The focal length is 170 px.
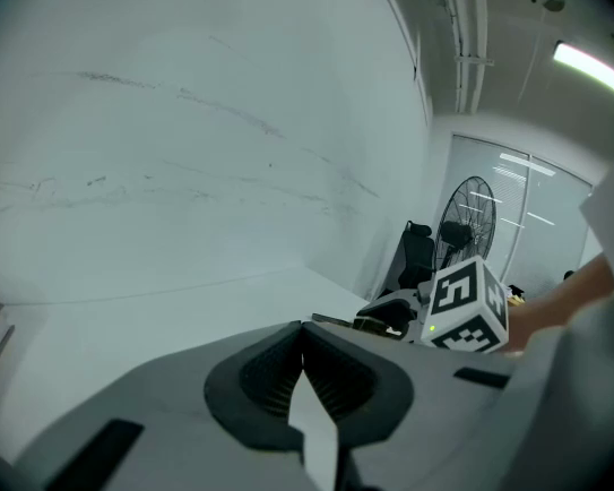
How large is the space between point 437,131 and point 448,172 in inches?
22.36

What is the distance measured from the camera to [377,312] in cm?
25.8

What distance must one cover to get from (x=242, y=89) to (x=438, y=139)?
2525mm

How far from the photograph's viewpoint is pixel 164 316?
19.5cm

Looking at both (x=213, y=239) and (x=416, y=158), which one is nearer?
(x=213, y=239)

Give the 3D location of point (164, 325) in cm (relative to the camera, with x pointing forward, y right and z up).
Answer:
(18.3, -19.5, -11.4)

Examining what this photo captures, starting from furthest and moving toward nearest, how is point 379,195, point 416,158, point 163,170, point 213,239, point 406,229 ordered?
point 406,229 > point 416,158 > point 379,195 > point 213,239 > point 163,170

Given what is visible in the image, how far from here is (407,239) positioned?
1744mm

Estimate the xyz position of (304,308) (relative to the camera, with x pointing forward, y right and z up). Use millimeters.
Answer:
(342, -4, -129)

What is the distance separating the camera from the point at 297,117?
0.303 metres

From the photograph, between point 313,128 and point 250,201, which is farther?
point 313,128

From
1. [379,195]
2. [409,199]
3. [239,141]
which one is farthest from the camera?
[409,199]

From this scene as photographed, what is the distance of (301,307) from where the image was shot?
1.121 feet

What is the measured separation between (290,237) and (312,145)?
0.230 m

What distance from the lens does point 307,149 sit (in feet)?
1.172

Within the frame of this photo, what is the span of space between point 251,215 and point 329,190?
256 mm

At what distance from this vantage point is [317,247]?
532 millimetres

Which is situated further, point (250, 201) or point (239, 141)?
point (250, 201)

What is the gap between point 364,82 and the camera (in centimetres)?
41.5

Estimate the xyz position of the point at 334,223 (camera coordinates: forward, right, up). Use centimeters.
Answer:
(55.9, 9.0, 7.3)

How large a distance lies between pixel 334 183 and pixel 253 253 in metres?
0.306

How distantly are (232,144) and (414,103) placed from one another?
1392 mm

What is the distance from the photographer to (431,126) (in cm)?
161.5
